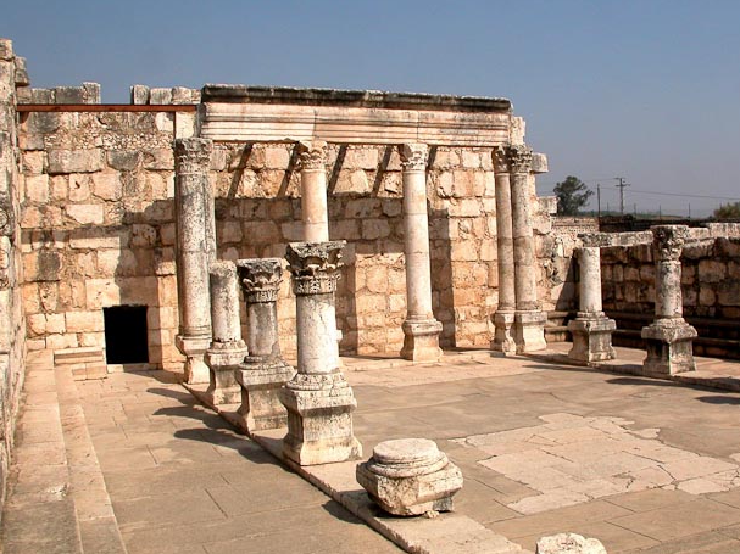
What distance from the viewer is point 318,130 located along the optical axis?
1466 cm

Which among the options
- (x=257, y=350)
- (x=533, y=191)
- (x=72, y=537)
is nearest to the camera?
(x=72, y=537)

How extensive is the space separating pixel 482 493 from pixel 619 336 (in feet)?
34.7

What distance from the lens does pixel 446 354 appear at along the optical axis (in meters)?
16.3

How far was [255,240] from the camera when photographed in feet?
52.9

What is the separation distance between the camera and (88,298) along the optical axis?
48.8 feet

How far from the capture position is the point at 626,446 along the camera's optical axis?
27.8 feet

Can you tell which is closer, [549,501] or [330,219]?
[549,501]

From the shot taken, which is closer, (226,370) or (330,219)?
(226,370)

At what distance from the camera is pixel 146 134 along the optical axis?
15157mm

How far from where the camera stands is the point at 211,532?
636cm

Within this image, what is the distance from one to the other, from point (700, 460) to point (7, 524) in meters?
5.87

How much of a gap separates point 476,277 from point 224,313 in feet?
25.1

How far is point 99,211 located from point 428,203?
6472 millimetres

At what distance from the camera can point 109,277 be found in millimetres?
15035

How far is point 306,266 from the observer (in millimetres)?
8254

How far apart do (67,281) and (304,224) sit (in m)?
4.15

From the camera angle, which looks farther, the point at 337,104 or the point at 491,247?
the point at 491,247

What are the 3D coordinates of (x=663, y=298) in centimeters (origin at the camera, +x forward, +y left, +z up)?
(1256, -441, -33)

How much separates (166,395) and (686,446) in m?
7.58

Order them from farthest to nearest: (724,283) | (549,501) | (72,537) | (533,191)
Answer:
(533,191) → (724,283) → (549,501) → (72,537)

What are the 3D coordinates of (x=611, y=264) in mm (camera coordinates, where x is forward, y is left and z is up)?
(17872, -5137, 260)

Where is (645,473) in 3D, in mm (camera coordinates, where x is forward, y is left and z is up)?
(7501, -2469, -1759)
